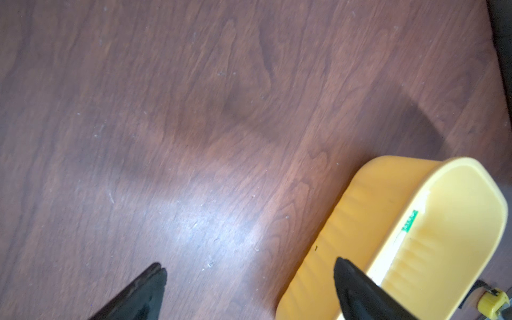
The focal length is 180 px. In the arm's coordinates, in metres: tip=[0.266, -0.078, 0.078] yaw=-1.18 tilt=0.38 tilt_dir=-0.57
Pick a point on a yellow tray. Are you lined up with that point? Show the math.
Yellow tray: pixel (454, 195)
Going straight down, the gripper lands at: (230, 206)
Error right in the picture ≈ 0.234 m
Error up in the picture ≈ -0.009 m, ignoring height (the point only appears above the landing spot because of the viewpoint)
Picture right, in the arm's axes = (cos(yaw), sin(yaw)) = (cos(-1.18), sin(-1.18)) = (0.381, -0.925)
Picture up, in the arm's axes = (-sin(yaw), cos(yaw)) = (0.925, 0.381)
Move = error right · picture right + error up · picture up = 0.234 · (0.381, -0.925) + (-0.009) · (0.925, 0.381) = (0.081, -0.220) m
Target = tip + move = (0.266, -0.078) + (0.081, -0.220) = (0.347, -0.298) m
Distance to move = √(0.081² + (-0.220)²) = 0.234 m
Lined up (within 0.02 m)? 0.234 ≥ 0.02, so no
